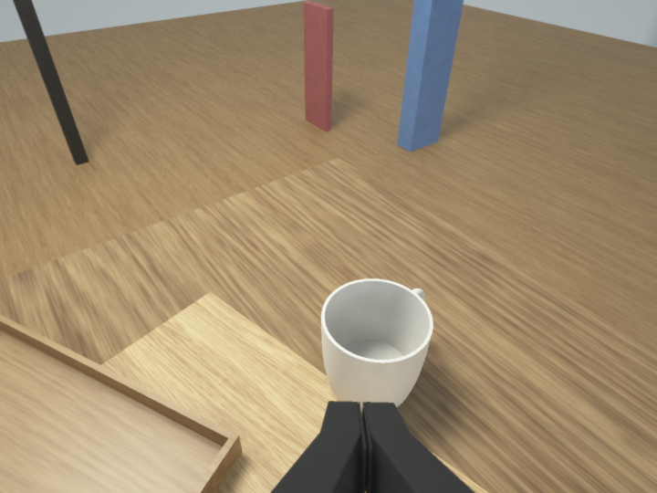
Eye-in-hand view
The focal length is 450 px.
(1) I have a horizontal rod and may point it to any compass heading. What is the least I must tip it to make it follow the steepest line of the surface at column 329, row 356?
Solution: About 88°.
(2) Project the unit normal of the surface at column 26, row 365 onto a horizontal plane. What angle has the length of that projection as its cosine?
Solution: About 90°.
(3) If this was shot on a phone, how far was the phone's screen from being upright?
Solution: About 39°.
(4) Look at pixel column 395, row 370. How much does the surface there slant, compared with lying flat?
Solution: About 89°.
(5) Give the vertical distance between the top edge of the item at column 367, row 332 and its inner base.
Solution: About 76 millimetres.
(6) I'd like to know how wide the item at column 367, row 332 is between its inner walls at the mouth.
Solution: About 88 millimetres.
